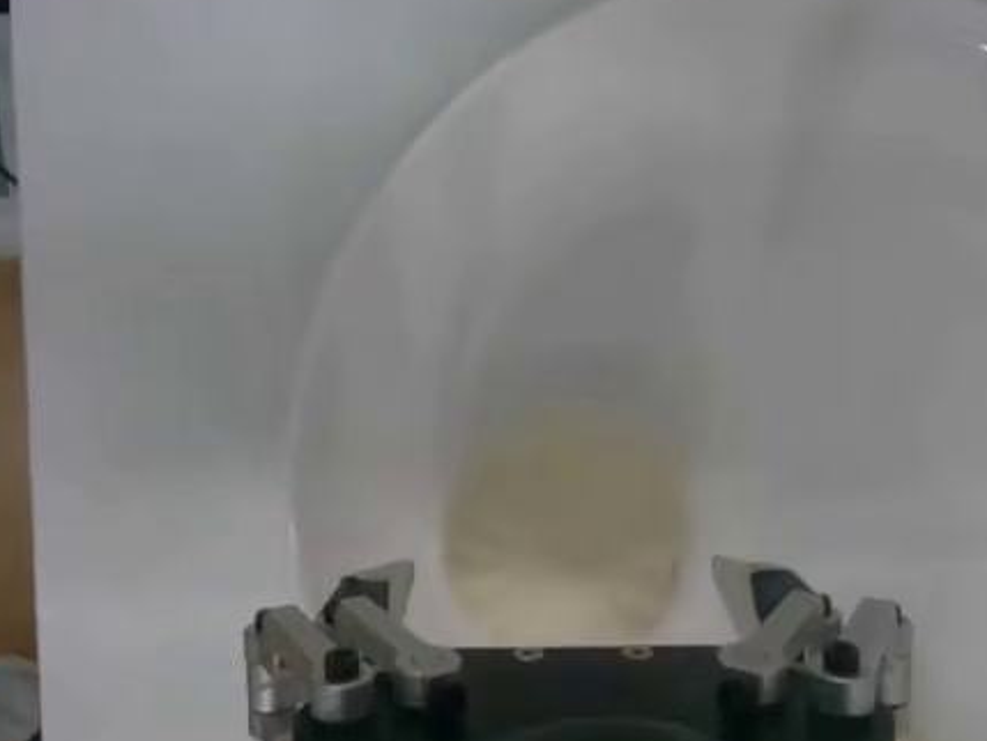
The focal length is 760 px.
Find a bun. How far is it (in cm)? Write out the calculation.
Position in the image: (567, 525)
Endpoints: (442, 524), (689, 524)
Size in pixels = 689 − 442 = 247 px
Actual size ≈ 8.3 cm
Distance = focal length × actual size ÷ size in pixels = 760 × 8.3 ÷ 247 = 25.5 cm
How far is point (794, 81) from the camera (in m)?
0.23
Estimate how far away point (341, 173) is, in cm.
24.2
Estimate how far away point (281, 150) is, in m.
0.24
